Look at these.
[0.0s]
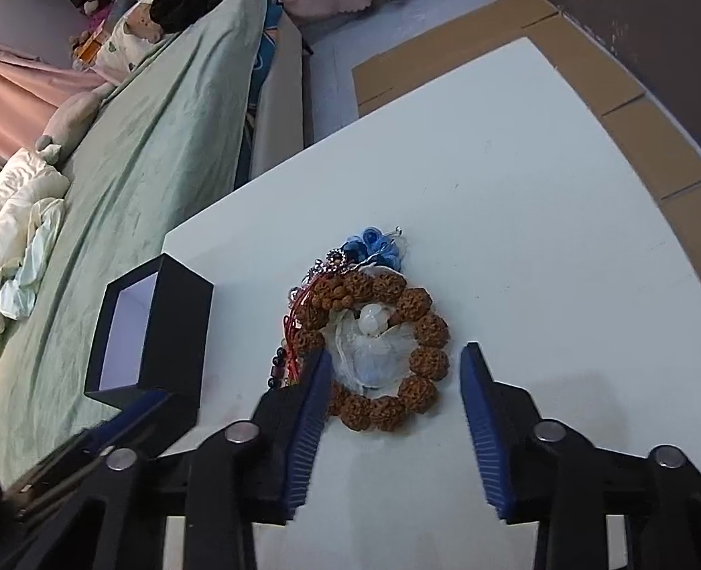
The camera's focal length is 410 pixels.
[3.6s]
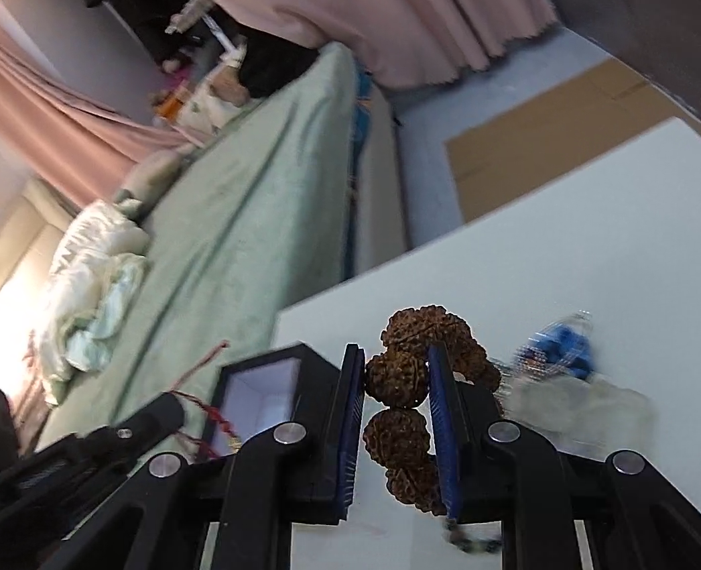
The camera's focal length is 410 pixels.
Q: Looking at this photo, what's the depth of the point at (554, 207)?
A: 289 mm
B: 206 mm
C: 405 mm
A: A
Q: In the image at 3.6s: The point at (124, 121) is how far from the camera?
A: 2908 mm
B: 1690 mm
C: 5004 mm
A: B
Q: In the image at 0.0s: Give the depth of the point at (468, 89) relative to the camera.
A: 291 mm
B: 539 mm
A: A
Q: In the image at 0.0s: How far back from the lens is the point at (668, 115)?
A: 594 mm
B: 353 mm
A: A
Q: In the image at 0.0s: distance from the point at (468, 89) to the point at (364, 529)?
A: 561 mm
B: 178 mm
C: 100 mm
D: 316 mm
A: D
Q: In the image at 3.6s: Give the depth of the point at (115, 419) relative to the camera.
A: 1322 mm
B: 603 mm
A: B
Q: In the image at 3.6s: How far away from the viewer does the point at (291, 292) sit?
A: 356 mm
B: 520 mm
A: B
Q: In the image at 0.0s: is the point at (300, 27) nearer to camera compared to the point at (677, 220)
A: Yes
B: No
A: B
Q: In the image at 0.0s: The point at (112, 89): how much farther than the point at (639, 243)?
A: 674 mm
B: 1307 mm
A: B
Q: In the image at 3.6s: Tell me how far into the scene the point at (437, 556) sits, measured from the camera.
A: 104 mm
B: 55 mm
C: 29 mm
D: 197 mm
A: D
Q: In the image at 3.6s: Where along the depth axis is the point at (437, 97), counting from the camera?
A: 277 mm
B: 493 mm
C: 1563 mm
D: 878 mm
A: C
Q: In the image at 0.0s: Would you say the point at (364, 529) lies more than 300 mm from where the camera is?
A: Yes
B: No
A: B
